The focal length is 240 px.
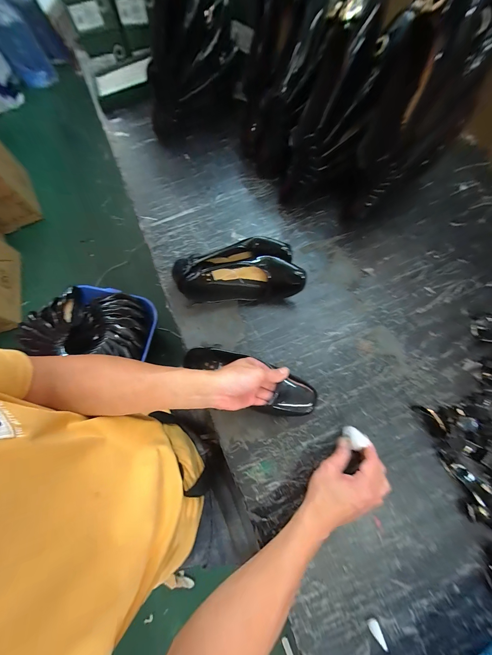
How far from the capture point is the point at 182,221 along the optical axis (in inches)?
23.26

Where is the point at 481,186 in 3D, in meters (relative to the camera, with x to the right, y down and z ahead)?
(0.580, -0.347, 0.583)

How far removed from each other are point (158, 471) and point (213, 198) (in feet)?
1.986

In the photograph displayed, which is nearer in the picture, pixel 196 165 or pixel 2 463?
pixel 2 463

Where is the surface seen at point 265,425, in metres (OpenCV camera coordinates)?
(0.035, 0.176, 0.426)

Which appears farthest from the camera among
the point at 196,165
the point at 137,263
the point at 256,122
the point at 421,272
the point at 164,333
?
the point at 137,263

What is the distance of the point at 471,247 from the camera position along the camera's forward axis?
1.742 ft

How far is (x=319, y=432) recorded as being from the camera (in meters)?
0.418

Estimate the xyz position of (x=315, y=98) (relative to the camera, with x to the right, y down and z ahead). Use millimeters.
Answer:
(130, -430, 443)

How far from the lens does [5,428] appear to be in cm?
20.4

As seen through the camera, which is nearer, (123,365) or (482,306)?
(123,365)

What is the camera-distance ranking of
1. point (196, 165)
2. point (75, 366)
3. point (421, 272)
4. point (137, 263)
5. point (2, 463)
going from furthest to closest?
1. point (137, 263)
2. point (196, 165)
3. point (421, 272)
4. point (75, 366)
5. point (2, 463)

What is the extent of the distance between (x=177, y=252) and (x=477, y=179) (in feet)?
2.505

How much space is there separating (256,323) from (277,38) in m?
0.635

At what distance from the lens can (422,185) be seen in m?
0.588

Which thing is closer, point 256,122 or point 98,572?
point 98,572

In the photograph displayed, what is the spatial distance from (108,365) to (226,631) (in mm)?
348

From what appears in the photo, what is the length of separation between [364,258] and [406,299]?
0.412 feet

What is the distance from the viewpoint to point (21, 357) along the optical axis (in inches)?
11.35

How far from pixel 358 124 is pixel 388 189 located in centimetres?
13.6

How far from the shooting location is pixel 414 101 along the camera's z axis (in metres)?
0.375

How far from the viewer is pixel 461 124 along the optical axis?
17.61 inches

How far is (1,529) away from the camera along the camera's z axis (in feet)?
0.561
